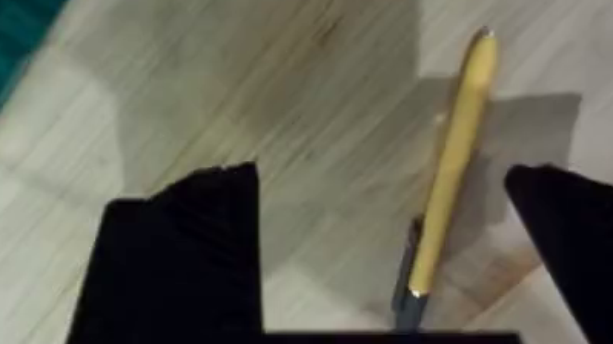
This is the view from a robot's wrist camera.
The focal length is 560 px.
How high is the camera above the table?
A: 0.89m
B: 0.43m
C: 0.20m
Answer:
C
